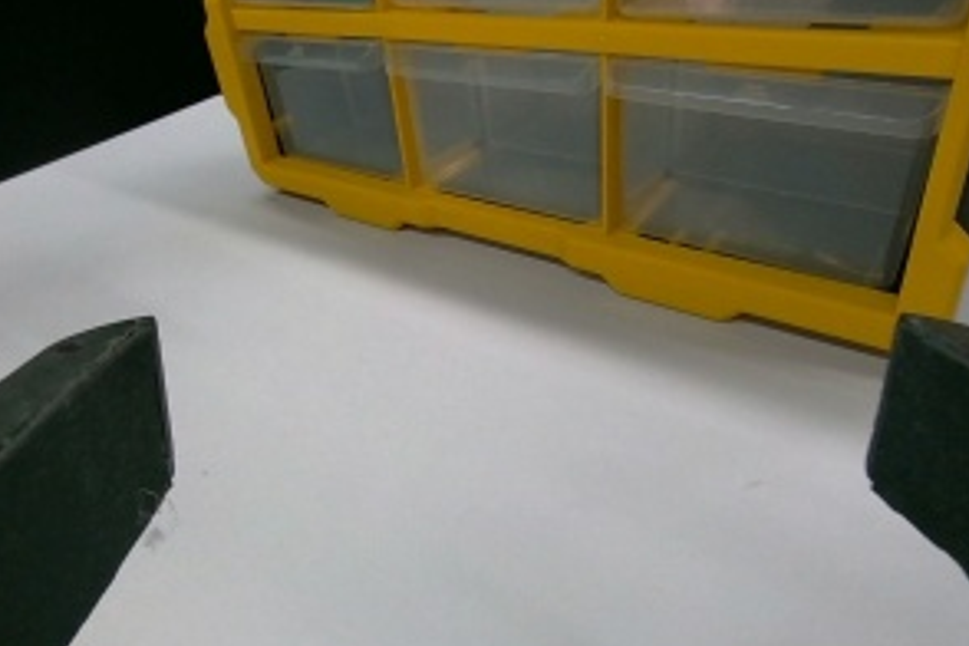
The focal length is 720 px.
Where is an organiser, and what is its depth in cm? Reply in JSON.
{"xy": [657, 87], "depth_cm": 27.1}
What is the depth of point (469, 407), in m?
0.278
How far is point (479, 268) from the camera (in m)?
0.366
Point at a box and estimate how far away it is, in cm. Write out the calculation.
Pixel: (776, 159)
Endpoints: (624, 160), (920, 186)
Span in the image = sqrt((920 - 624)^2 + (186 - 160)^2) = 297 px
Real span: about 11.0 cm
Depth = focal length * real span / span in the image = 720 * 11.0 / 297 = 26.7 cm
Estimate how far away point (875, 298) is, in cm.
26.4
